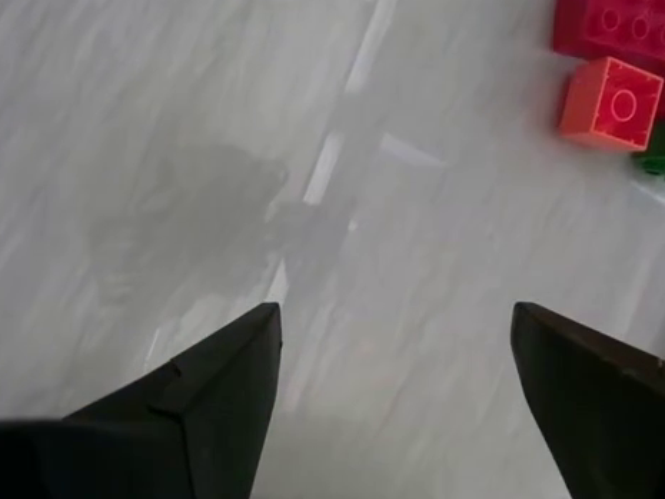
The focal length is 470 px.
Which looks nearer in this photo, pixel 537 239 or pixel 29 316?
pixel 29 316

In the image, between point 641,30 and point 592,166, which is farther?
point 592,166

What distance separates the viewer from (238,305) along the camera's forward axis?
0.618 feet

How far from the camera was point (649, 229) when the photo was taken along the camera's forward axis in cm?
24.4

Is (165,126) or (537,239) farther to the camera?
(537,239)

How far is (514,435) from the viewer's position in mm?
237

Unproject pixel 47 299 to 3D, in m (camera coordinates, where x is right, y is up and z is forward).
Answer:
(-0.102, -0.018, 0.169)

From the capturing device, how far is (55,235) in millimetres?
167

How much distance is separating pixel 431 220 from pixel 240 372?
0.463ft

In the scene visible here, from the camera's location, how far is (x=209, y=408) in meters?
0.071

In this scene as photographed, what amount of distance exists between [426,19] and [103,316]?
0.570 feet

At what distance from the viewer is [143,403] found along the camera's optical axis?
6.4 centimetres

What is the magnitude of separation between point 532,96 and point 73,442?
0.223 m

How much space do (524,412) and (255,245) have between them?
162 millimetres

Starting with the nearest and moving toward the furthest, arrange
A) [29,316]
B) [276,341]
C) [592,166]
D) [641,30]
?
[276,341] → [29,316] → [641,30] → [592,166]

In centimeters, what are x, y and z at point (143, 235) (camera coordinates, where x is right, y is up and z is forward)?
(-7.0, 0.5, 17.5)

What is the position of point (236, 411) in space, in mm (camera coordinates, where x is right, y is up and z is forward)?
(-17, -28, 83)

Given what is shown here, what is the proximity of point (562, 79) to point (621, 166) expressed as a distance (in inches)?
2.24

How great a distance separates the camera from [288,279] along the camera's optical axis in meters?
0.192

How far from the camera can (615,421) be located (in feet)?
0.227

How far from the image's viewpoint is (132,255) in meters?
0.175

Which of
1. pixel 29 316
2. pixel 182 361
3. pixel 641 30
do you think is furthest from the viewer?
pixel 641 30

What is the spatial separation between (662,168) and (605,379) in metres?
0.198
